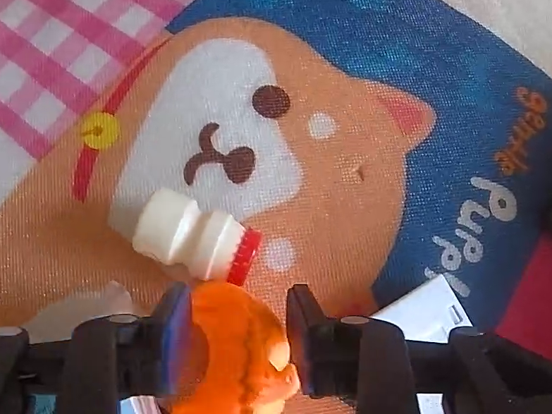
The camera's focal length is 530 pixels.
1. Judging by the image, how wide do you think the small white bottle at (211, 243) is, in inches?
0.8 inches
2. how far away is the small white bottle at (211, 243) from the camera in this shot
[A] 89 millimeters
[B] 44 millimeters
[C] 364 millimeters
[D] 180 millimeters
[D] 180 millimeters
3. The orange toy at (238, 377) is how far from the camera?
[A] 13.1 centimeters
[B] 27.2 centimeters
[A] 13.1 centimeters
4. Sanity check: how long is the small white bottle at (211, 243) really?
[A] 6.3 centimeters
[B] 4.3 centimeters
[B] 4.3 centimeters
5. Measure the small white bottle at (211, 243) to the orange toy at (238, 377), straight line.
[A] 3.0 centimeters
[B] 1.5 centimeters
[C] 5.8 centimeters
[C] 5.8 centimeters
